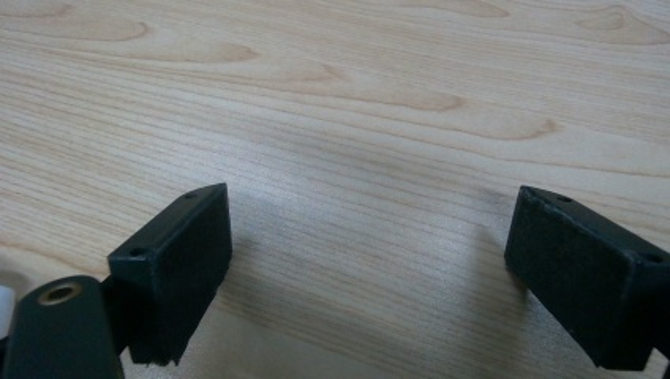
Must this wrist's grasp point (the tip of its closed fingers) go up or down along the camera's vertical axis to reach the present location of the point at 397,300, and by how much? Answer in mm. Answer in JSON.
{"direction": "down", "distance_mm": 25}

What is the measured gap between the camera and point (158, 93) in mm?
131

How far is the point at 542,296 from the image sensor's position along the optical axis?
7.6 cm

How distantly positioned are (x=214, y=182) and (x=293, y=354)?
59 mm

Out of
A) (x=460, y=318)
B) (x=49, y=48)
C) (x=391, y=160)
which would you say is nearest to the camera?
(x=460, y=318)

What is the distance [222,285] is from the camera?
0.097 meters

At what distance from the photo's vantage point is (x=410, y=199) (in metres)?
0.110

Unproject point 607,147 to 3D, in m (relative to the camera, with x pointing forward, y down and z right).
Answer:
(0.119, -0.015, 0.096)

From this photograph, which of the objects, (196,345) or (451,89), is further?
(451,89)

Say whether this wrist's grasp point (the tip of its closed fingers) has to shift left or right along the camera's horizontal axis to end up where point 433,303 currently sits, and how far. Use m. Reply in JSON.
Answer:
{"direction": "right", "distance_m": 0.019}

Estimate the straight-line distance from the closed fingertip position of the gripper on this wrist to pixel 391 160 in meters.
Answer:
0.020

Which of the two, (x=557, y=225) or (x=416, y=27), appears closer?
(x=557, y=225)

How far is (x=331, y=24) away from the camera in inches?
5.89

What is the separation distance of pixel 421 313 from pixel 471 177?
48 mm

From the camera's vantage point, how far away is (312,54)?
0.141m

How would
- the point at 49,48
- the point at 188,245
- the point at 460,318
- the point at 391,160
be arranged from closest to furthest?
1. the point at 188,245
2. the point at 460,318
3. the point at 391,160
4. the point at 49,48

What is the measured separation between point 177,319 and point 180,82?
10.0 centimetres

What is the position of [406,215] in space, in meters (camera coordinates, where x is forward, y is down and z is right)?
(0.107, 0.008, 0.023)

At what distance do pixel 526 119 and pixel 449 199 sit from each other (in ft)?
0.154

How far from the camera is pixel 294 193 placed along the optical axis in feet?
0.365

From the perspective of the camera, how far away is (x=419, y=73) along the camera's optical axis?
0.446ft

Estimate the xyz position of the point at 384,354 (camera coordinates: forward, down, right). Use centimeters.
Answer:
(8.9, 4.3, 1.3)

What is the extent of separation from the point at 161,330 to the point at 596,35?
19.0 centimetres

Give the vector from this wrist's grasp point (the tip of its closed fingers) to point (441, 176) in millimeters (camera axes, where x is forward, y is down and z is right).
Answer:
(2, -11, 27)

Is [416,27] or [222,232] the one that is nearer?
[222,232]

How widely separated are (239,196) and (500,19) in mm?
136

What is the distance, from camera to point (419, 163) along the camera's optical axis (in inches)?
4.58
